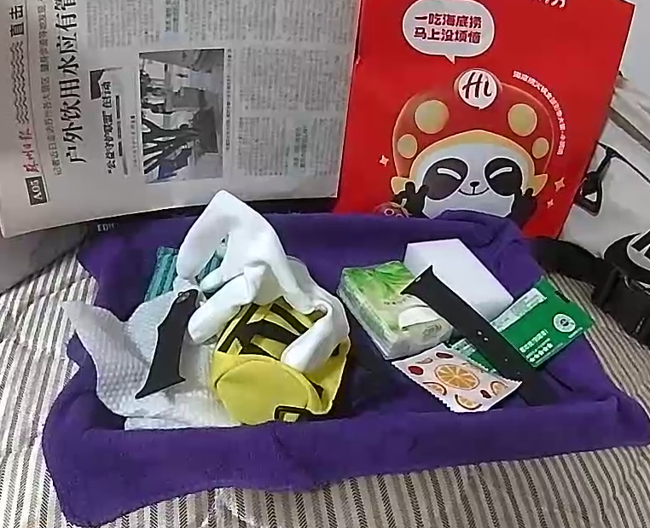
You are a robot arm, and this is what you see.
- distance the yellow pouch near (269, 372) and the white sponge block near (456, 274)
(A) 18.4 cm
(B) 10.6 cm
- (A) 18.4 cm
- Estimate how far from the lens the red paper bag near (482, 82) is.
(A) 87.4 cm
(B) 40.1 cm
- (B) 40.1 cm
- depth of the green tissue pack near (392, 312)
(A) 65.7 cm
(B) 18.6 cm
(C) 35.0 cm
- (C) 35.0 cm
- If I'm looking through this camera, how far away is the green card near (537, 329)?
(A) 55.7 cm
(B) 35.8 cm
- (B) 35.8 cm
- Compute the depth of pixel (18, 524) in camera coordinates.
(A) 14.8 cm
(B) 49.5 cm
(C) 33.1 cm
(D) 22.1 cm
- (D) 22.1 cm
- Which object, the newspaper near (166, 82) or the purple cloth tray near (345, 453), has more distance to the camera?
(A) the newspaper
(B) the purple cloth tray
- (A) the newspaper
